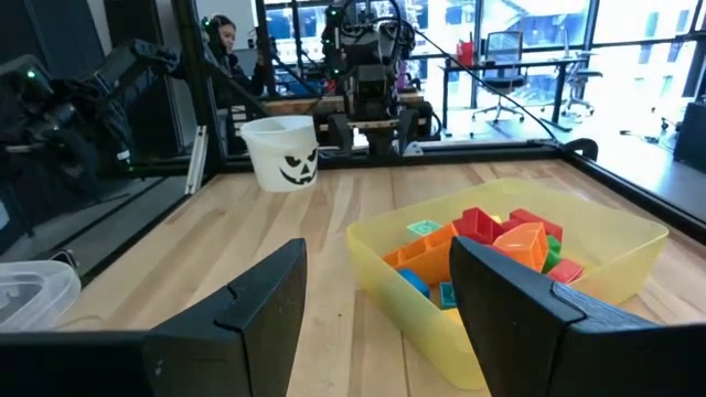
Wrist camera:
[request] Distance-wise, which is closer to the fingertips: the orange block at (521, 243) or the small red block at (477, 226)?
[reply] orange block
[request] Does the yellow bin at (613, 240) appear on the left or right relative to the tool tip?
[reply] right
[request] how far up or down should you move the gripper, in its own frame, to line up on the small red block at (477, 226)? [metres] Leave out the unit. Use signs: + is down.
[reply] 0.111
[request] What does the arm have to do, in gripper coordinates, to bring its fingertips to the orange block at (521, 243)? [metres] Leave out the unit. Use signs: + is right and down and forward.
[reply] (0.144, 0.099, 0.196)
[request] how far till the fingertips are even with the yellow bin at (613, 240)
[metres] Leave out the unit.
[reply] 0.243
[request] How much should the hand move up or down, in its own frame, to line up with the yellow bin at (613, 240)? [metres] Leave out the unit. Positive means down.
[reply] 0.121
